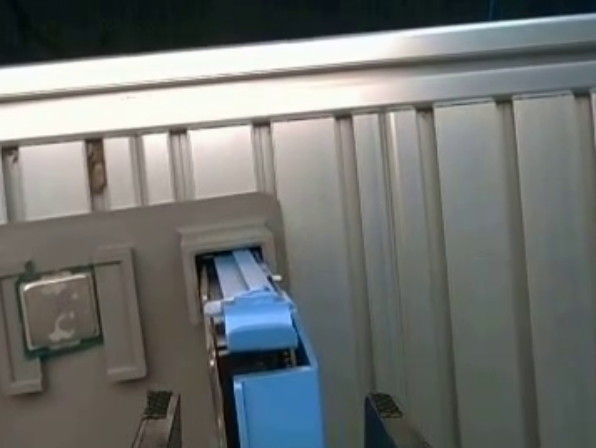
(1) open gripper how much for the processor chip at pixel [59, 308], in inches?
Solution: 1.3
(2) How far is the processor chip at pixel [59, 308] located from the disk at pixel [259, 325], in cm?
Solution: 17.0
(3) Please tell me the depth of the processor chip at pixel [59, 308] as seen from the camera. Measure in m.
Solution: 0.298
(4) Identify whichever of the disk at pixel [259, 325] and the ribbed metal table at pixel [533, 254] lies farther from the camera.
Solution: ribbed metal table
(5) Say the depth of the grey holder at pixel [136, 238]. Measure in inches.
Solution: 12.1
